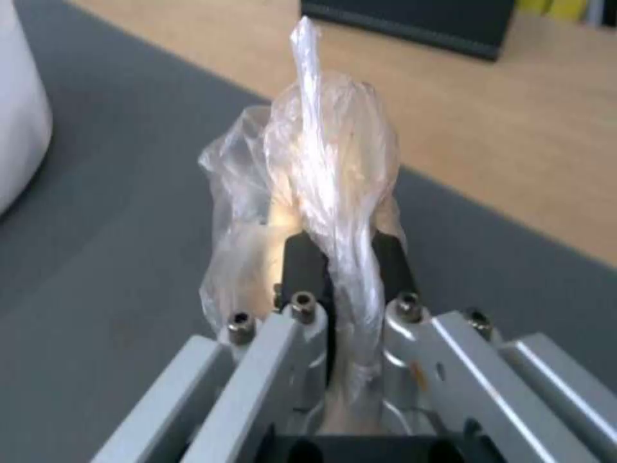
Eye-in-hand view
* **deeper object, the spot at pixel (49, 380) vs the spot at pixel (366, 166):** the spot at pixel (49, 380)
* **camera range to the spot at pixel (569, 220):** 19 centimeters
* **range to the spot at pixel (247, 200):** 14 centimeters
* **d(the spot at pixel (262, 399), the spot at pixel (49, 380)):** 15 centimeters
